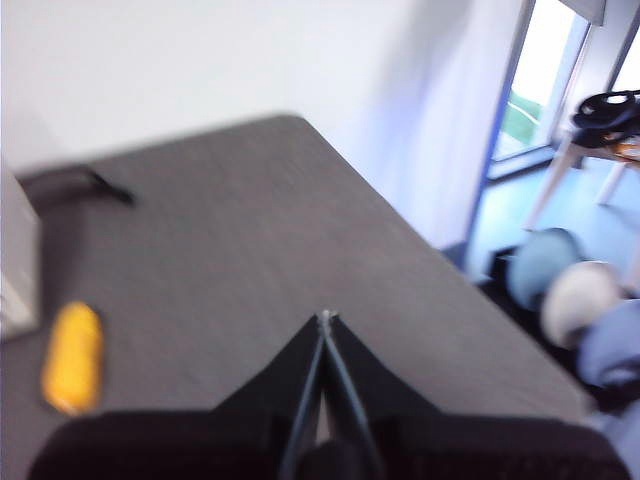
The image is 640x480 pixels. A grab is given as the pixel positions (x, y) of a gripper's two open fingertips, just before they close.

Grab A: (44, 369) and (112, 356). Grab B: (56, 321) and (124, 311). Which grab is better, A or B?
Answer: A

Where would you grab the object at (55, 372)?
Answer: [[41, 367], [115, 357]]

